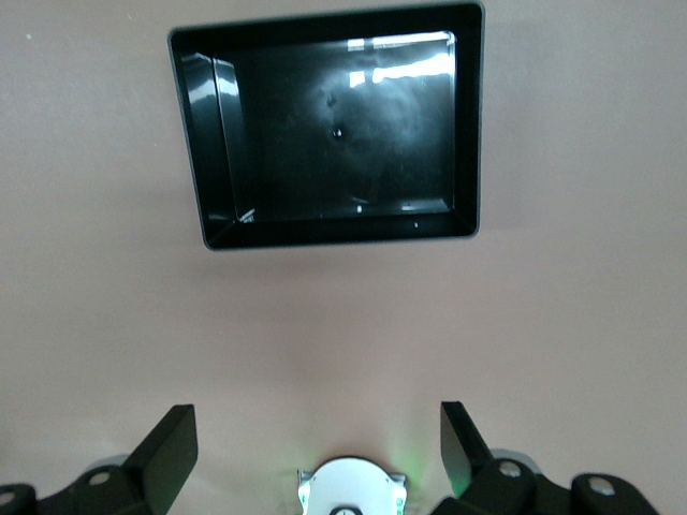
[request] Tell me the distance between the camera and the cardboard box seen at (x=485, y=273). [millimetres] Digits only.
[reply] No cardboard box in this image.
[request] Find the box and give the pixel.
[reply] (x=216, y=162)
